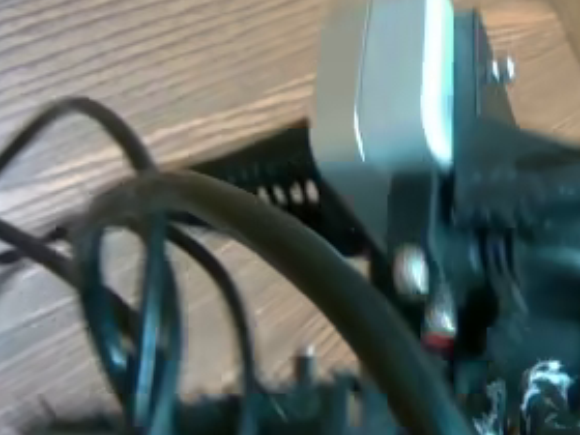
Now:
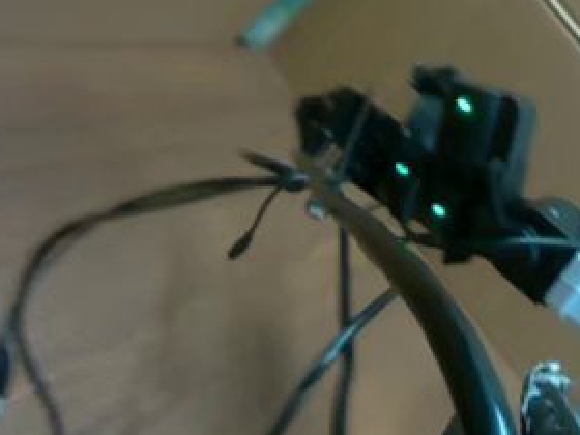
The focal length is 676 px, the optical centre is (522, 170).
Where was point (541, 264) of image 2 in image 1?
moved
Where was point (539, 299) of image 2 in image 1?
moved
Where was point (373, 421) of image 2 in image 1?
hidden
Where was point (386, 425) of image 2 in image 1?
hidden
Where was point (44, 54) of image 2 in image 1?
out of view
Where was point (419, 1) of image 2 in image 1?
out of view
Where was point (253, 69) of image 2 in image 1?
out of view
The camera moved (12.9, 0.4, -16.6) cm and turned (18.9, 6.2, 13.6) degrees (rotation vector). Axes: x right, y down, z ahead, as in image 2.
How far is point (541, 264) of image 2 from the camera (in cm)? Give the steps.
In image 1: it moved, so can't triangulate
Estimated depth ≈ 48.3 cm
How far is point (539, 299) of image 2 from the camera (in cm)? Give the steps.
In image 1: it moved, so can't triangulate
Estimated depth ≈ 49.3 cm
